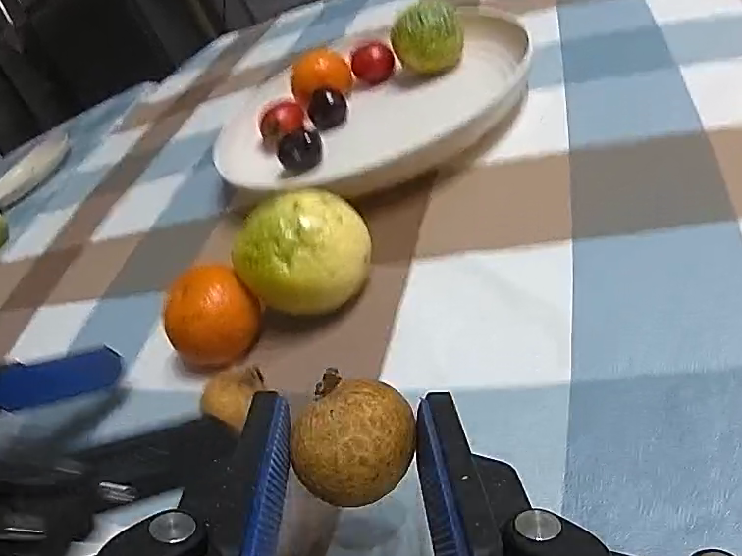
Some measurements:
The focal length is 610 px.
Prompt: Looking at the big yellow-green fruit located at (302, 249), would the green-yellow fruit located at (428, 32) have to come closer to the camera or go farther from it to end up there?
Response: closer

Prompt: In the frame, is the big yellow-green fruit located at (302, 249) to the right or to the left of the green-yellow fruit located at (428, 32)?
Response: left

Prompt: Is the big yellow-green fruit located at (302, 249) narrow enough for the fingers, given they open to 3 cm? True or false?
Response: false

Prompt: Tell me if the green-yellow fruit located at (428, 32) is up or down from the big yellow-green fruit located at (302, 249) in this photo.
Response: up

